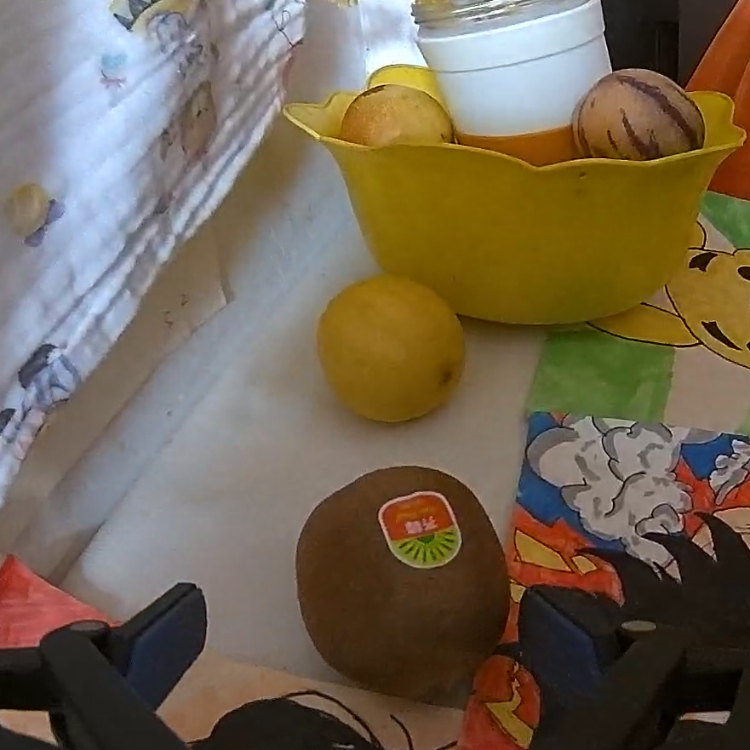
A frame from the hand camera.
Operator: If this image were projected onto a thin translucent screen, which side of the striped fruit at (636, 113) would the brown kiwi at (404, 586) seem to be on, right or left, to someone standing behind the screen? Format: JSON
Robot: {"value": "right"}
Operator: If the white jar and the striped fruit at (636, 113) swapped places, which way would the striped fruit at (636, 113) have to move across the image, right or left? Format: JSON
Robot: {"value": "left"}
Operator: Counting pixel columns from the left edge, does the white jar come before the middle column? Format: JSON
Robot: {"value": "no"}
